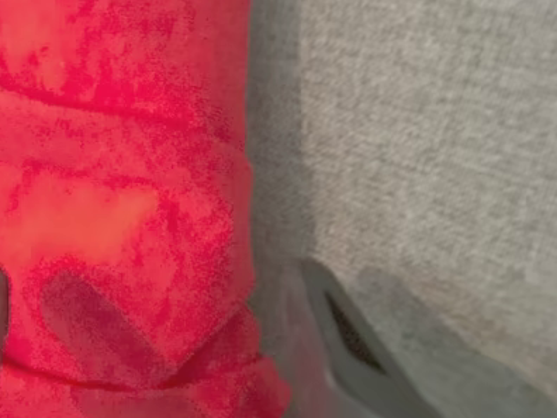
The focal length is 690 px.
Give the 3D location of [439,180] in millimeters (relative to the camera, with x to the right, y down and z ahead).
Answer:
(22, -4, 107)

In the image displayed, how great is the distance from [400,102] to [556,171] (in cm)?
2.3

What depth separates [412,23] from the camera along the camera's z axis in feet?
0.359

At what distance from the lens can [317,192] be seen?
117 millimetres

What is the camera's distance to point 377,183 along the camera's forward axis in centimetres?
11.2

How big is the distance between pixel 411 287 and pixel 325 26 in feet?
0.141

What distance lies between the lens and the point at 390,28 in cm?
11.1

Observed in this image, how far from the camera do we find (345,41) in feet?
0.376

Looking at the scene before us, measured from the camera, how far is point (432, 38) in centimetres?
10.8

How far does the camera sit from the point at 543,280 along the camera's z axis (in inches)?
3.94

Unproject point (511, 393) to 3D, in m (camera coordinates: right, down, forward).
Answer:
(0.030, 0.025, 0.102)

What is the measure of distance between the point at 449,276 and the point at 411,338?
11 millimetres

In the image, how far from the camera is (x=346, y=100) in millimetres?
114

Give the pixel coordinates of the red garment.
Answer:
(49, 187)
